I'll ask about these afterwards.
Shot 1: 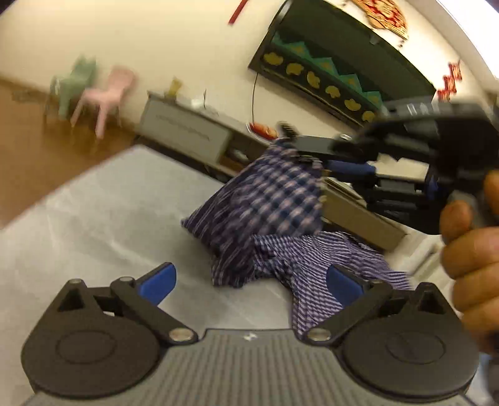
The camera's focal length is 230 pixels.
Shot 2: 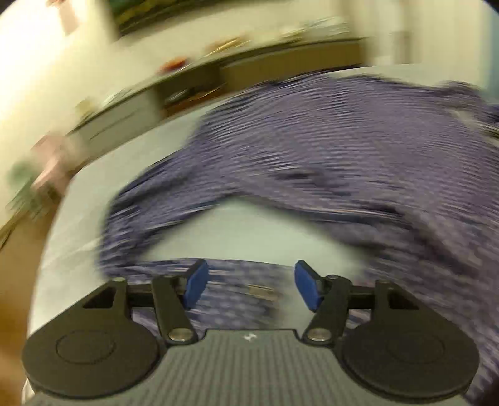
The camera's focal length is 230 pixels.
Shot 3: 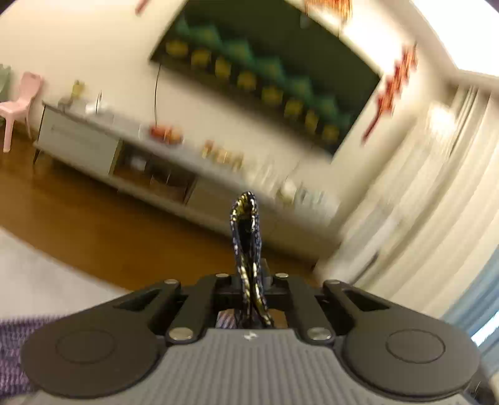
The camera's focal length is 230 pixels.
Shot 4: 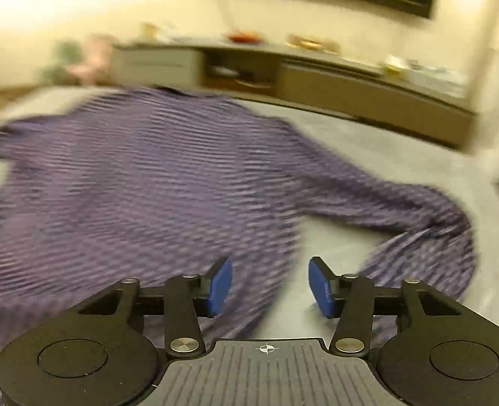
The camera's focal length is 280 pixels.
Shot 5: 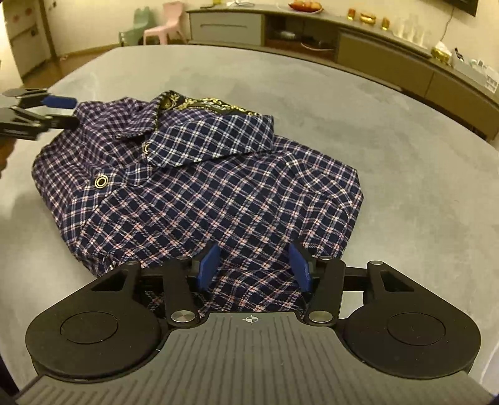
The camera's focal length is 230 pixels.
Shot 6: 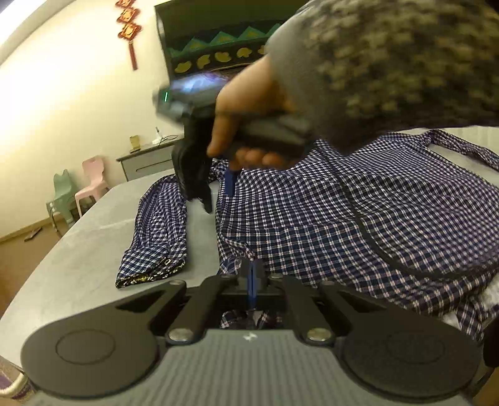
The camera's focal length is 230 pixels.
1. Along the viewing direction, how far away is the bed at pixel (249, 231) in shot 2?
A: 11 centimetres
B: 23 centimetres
B
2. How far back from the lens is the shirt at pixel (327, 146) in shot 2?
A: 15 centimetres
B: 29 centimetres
B
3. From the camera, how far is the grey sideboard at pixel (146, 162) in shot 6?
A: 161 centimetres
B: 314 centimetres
A
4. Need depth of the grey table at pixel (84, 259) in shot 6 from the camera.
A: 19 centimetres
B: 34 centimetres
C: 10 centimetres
B
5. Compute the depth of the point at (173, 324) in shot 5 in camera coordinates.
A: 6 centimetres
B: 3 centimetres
A
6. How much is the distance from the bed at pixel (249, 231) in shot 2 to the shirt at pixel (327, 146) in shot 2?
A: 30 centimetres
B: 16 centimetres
B
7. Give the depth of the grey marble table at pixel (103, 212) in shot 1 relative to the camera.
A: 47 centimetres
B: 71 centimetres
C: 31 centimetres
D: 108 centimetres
C
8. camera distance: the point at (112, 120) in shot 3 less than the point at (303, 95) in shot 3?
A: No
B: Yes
B
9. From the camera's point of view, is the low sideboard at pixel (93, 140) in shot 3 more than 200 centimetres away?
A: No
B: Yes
A
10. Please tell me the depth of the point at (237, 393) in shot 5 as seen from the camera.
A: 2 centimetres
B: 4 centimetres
B
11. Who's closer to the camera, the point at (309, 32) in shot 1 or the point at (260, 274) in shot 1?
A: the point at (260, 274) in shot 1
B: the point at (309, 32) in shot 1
A
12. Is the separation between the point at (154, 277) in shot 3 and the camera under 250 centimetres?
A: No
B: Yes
B
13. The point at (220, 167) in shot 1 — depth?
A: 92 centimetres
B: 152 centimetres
B
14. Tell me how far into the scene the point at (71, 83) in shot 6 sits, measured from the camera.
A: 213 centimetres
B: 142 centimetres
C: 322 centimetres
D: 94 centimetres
B
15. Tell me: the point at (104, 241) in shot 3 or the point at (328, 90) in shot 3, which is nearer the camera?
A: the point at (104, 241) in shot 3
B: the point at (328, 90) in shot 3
A
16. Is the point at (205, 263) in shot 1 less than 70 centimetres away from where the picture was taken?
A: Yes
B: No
A
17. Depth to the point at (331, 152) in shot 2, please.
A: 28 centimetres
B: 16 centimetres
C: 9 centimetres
A
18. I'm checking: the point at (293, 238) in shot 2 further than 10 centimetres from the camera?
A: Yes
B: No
A
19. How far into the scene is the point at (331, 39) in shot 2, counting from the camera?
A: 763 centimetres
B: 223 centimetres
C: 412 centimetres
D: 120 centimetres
D
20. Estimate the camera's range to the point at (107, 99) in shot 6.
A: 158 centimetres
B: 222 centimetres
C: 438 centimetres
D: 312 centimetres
A
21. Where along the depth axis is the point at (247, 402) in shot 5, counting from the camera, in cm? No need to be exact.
4 centimetres
